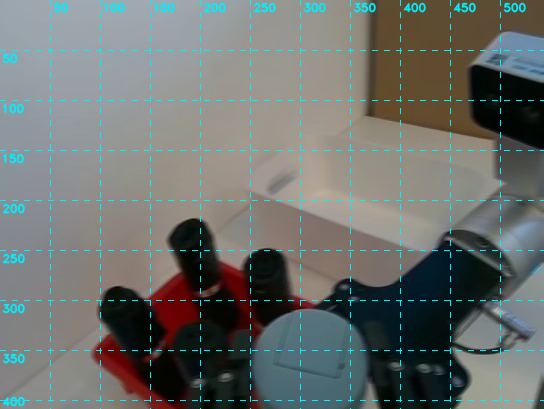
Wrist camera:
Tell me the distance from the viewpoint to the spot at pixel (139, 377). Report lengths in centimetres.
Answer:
42.1
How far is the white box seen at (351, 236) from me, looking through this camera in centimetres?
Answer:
47.3
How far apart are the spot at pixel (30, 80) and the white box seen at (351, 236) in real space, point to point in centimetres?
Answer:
37.8
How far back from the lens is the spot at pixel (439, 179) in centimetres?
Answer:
57.6
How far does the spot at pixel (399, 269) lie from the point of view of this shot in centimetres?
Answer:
45.6
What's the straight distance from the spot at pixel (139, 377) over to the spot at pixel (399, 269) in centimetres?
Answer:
31.0
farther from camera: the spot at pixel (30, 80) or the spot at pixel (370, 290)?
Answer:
spot at pixel (30, 80)
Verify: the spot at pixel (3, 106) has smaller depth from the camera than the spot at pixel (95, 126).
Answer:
Yep
